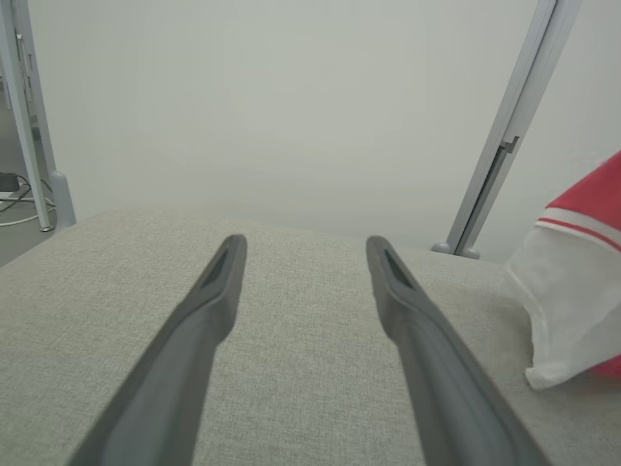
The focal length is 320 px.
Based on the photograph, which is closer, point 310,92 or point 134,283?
point 134,283

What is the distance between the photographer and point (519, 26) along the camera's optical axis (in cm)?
53.0

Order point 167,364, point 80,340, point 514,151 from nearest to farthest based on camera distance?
point 167,364
point 80,340
point 514,151

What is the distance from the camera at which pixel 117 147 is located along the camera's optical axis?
747mm

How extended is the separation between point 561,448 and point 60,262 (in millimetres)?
467

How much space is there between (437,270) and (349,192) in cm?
35.6

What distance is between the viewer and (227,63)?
0.625 meters

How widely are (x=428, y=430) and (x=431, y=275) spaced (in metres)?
0.344

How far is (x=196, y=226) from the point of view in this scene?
0.428 meters

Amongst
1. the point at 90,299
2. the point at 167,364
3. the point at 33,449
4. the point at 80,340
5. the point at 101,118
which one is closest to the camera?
the point at 167,364

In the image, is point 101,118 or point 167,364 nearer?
point 167,364

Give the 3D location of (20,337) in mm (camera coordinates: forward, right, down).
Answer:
(241, -225, 81)

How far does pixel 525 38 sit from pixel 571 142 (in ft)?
0.743

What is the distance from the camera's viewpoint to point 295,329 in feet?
0.904

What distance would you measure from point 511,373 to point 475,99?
20.69 inches

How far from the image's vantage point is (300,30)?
0.582 metres

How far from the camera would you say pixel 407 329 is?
74 mm

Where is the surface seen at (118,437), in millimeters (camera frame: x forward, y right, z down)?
(52, -32, 34)

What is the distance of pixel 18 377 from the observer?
0.214 metres

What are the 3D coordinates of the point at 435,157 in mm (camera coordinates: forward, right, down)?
(656, 262, -158)

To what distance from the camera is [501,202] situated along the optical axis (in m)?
0.684

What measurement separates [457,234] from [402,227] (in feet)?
0.422
